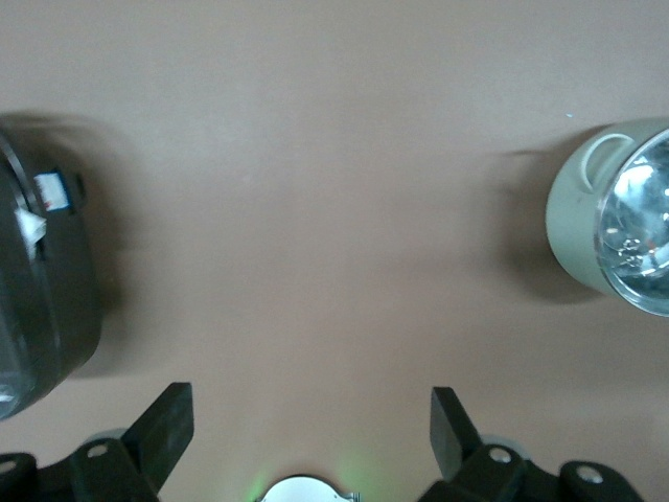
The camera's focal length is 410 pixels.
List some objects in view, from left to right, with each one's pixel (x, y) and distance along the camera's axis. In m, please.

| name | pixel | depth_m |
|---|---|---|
| black plastic container | [50, 309] | 0.483 |
| white round object | [607, 214] | 0.484 |

